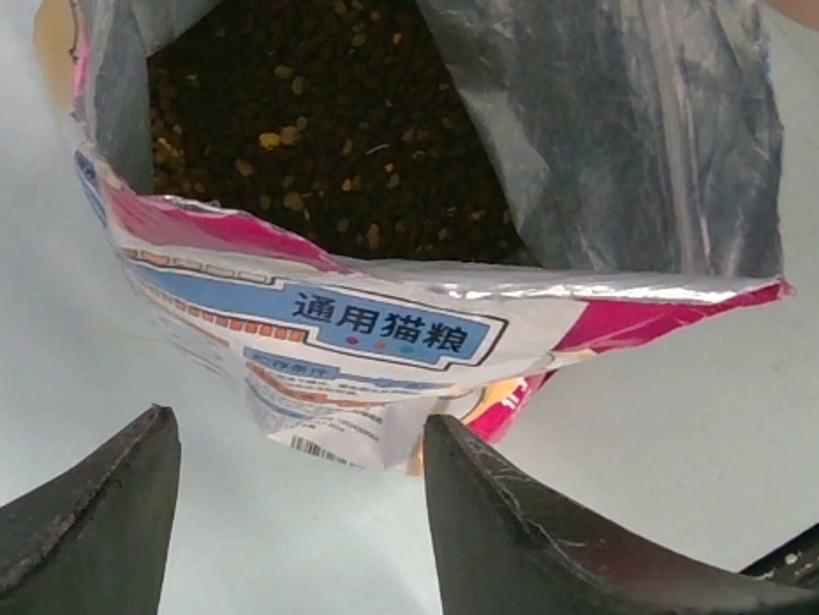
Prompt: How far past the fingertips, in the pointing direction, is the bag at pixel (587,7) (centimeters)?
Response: 13.8 centimeters.

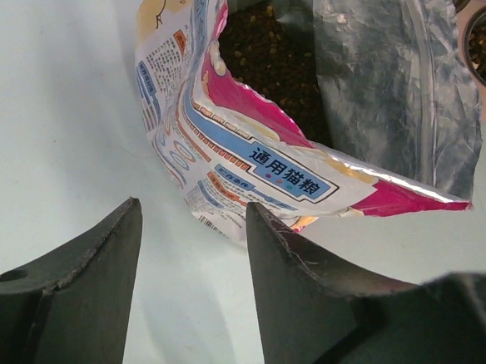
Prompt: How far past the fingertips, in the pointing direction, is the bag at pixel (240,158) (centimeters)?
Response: 6.9 centimeters.

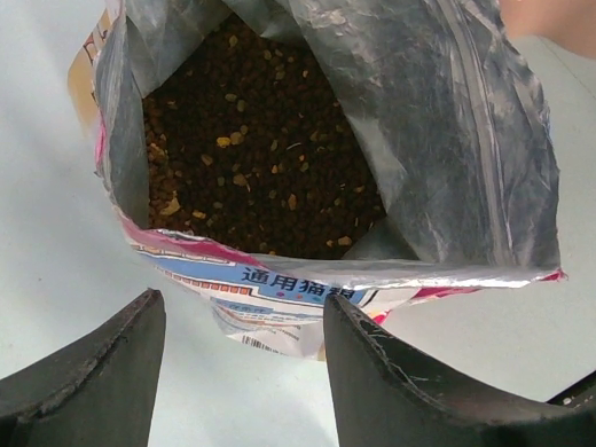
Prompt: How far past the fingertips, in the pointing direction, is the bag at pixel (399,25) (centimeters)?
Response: 14.6 centimeters.

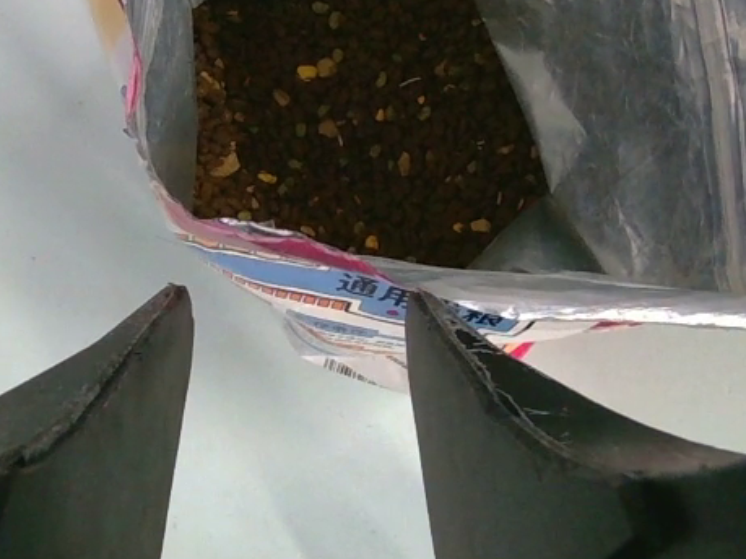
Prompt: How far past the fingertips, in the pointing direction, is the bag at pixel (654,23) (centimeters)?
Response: 9.1 centimeters.

